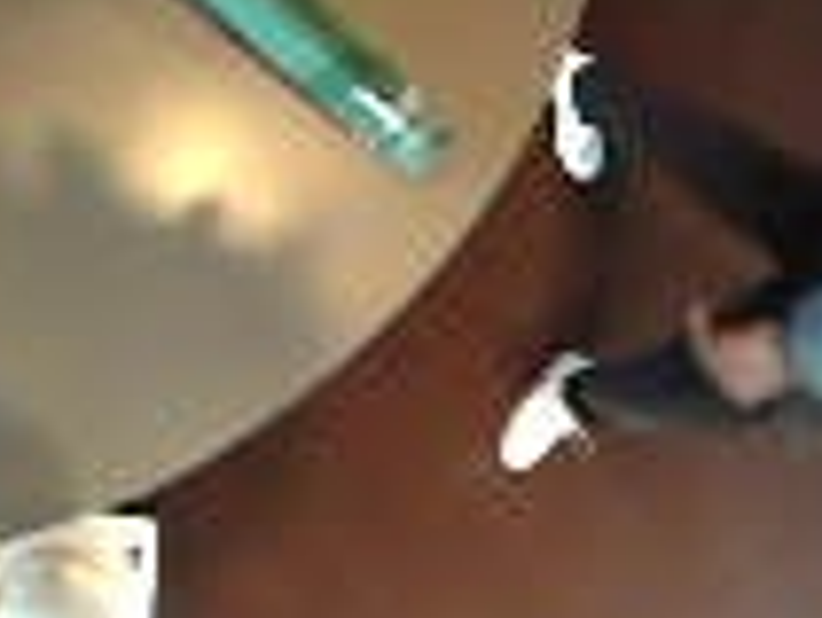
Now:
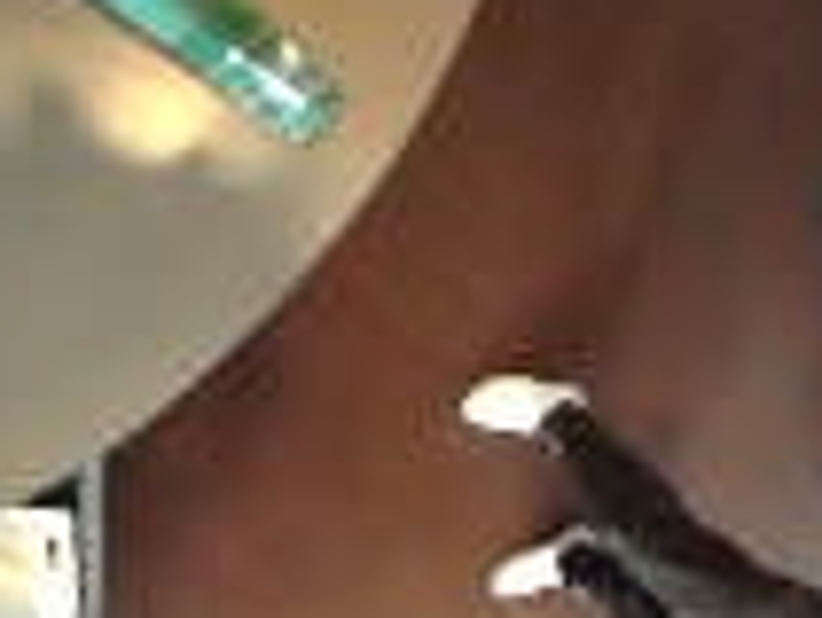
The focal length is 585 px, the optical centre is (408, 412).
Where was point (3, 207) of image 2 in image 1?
[126, 218]
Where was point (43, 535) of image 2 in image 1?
[128, 540]
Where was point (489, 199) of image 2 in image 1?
[533, 244]
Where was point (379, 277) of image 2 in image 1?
[425, 316]
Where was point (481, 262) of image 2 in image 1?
[524, 304]
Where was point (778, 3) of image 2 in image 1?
[811, 56]
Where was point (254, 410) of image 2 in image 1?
[298, 441]
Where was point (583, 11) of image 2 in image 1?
[625, 63]
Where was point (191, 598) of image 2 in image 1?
out of view
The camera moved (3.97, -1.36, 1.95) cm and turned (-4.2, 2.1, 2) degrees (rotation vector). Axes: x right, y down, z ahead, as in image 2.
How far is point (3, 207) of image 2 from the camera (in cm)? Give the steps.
Same point in image 1: (126, 218)
Lens distortion: too large to triangulate
Estimated depth ≈ 24.4 cm
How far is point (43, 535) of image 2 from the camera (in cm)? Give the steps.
Same point in image 1: (128, 540)
Lens distortion: too large to triangulate
Estimated depth ≈ 36.6 cm
